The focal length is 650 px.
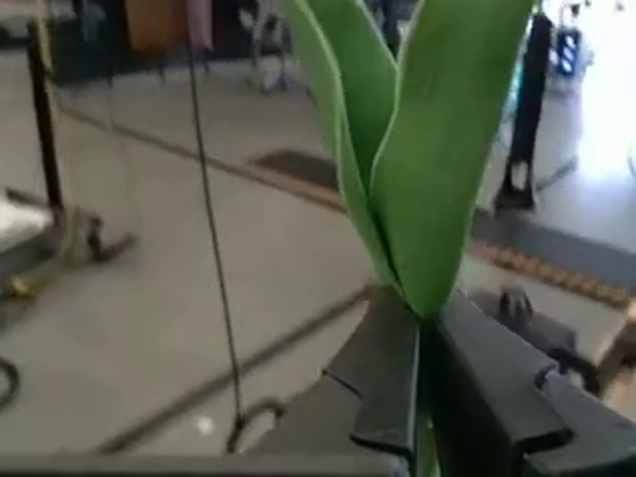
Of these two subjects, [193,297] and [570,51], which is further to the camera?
[570,51]

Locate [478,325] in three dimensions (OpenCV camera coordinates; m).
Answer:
(0.022, 0.012, 0.088)

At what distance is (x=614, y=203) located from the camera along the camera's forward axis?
3.36 m

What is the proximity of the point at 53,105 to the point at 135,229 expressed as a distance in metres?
0.68

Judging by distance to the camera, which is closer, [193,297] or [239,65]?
[193,297]

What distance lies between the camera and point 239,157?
4.09m

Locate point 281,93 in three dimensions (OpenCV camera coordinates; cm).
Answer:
(-29.7, -122.8, 548.0)

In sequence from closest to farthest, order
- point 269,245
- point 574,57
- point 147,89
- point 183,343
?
point 183,343, point 269,245, point 574,57, point 147,89

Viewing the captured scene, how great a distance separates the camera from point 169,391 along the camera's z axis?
2.05 metres

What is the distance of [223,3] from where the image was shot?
211.89 inches

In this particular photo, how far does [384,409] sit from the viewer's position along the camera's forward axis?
0.219 ft

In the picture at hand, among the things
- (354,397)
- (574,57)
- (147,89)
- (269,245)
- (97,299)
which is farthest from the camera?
(147,89)

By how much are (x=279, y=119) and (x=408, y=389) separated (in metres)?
4.91

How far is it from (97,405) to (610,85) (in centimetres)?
443.6

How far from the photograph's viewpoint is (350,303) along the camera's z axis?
254.0 centimetres

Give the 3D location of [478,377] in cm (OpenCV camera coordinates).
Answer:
(1.8, 1.6, 7.3)

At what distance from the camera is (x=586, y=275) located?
264.7 centimetres

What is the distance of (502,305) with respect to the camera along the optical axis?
134.7cm

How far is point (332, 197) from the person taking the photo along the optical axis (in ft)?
11.61

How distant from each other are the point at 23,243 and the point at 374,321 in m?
2.77

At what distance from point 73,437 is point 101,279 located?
36.43 inches

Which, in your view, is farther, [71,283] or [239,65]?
[239,65]

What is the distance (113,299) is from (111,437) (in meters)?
0.79
